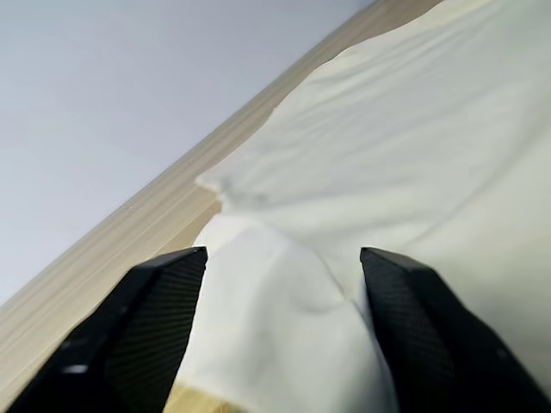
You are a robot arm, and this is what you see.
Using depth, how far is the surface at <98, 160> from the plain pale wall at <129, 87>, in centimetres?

About 14.6 cm

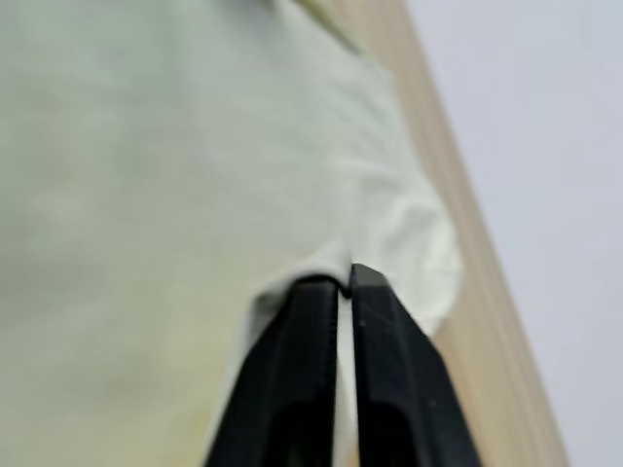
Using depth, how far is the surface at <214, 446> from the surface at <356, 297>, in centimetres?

About 4.0 cm

